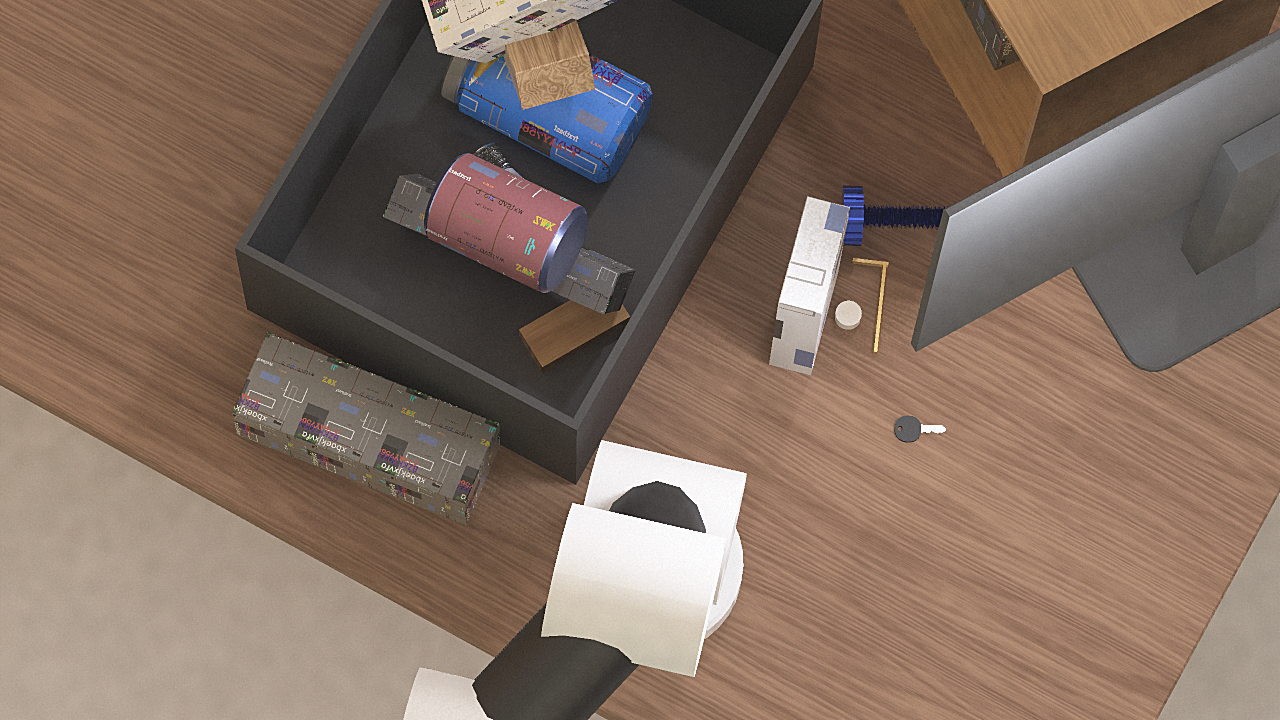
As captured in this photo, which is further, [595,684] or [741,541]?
[741,541]

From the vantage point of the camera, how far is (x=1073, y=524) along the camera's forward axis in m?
4.121

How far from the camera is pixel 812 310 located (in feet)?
13.054

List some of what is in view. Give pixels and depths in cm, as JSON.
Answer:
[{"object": "block", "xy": [568, 332], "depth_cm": 413.5}, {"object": "can", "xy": [505, 222], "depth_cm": 401.9}]

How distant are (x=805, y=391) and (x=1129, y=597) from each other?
30.5 cm

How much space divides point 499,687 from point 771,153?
649 mm

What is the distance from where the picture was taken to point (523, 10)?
3.992 m

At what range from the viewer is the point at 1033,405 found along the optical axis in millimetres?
4147

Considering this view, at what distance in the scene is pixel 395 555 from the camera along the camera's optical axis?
13.470 ft

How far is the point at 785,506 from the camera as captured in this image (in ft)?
13.522

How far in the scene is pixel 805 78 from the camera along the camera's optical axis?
421.1cm

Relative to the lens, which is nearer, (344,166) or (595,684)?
(595,684)

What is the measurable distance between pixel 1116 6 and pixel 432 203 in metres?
0.550

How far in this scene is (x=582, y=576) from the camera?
12.132 ft

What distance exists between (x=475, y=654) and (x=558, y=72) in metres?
0.860

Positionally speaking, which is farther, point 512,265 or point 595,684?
point 512,265

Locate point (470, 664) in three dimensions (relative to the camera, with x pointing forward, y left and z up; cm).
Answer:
(474.8, 15.5, -27.8)

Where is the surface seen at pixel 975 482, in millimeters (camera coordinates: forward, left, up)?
(4129, -266, -97)
